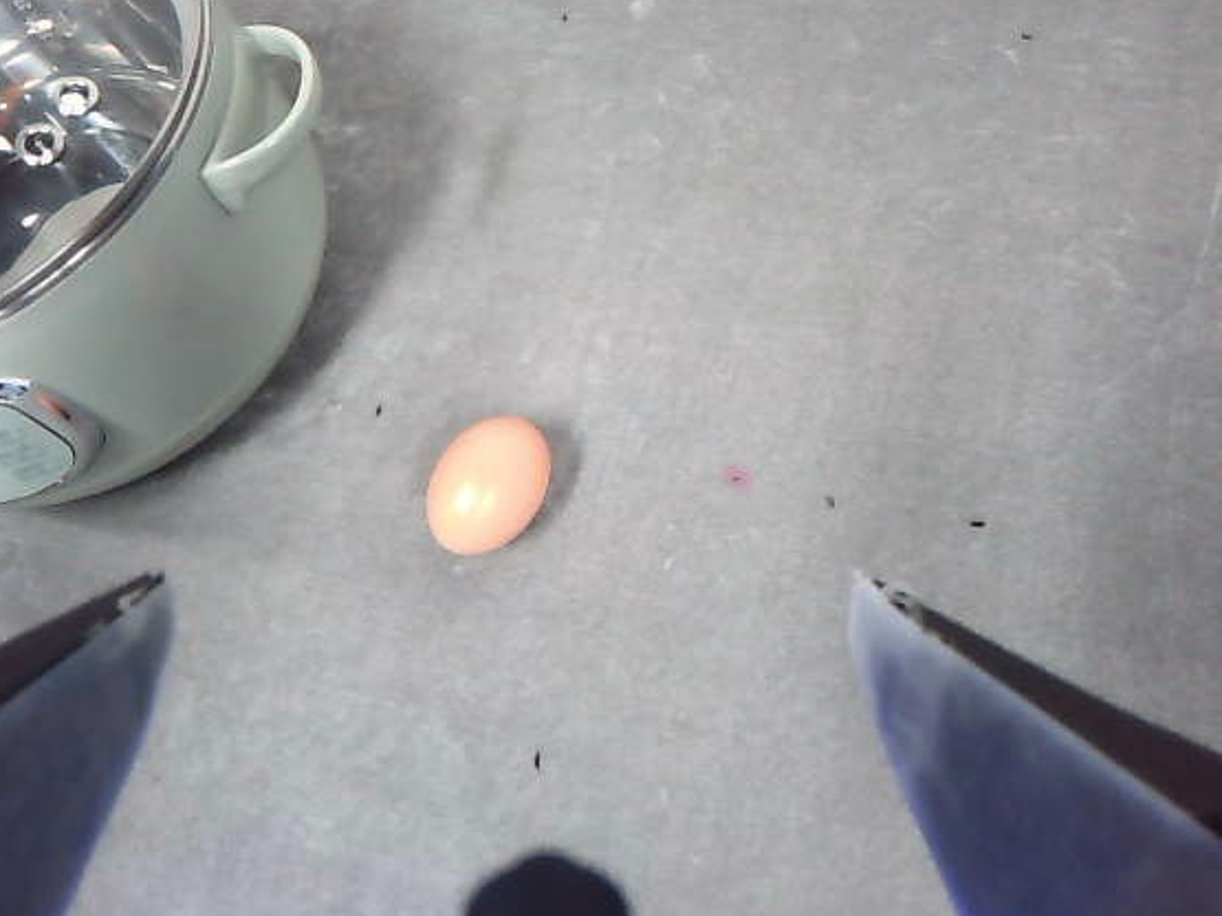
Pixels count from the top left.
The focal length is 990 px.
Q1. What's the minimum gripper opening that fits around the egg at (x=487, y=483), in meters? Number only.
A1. 0.048

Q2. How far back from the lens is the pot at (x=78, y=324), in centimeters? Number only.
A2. 34.4

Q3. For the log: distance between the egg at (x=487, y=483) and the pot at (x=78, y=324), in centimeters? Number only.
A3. 15.4

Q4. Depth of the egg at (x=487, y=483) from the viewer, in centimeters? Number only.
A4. 37.6

